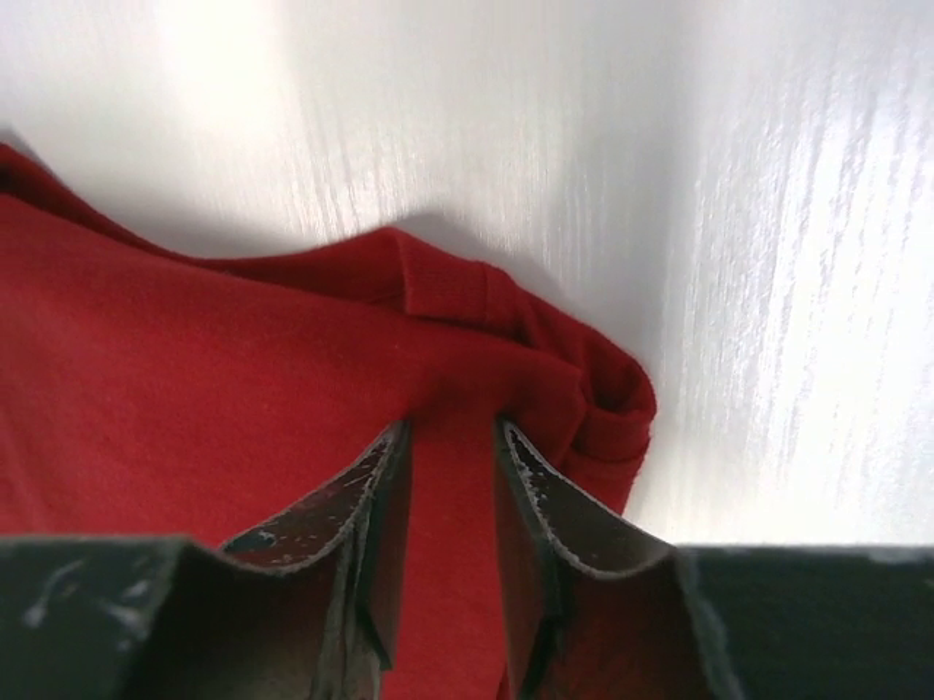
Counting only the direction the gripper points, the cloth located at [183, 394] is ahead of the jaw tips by 2.5 cm.
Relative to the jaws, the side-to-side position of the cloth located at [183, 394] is 8.6 cm to the left.
